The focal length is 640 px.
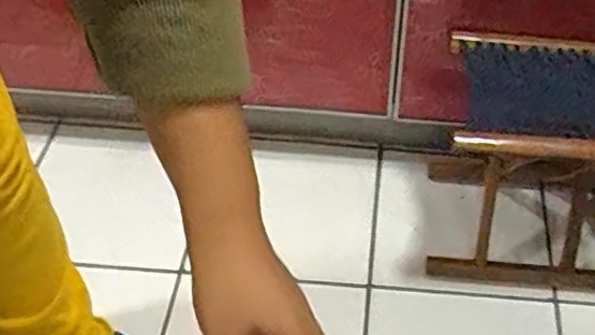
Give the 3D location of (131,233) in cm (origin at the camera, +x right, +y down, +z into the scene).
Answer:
(-30.8, 12.8, 125.8)

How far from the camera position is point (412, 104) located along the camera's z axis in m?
1.099

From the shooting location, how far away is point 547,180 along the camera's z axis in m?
1.132

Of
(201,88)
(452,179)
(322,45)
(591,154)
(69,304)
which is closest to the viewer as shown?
(201,88)

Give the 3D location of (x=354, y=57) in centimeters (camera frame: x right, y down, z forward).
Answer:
(9.4, -17.3, 102.2)

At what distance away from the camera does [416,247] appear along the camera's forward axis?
1076 mm

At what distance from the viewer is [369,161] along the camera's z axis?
1229 mm

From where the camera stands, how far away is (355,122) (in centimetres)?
130.6

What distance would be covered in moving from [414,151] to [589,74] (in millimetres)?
394

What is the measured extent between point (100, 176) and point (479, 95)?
0.736 m

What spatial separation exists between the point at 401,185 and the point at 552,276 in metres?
0.322

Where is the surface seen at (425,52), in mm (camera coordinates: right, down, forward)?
(208, -185, 1020)

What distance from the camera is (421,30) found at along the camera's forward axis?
1002 mm

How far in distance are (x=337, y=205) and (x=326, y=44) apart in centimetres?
31.7

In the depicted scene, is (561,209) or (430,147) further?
(430,147)

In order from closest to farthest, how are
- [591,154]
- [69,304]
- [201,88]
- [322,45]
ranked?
[201,88]
[591,154]
[69,304]
[322,45]

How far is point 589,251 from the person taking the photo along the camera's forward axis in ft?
3.512

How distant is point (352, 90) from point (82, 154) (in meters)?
0.543

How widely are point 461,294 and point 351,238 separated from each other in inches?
8.92

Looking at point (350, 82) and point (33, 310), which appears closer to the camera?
point (33, 310)

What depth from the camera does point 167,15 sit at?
0.372 m

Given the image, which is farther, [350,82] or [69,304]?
[350,82]

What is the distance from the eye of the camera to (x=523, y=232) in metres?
1.095
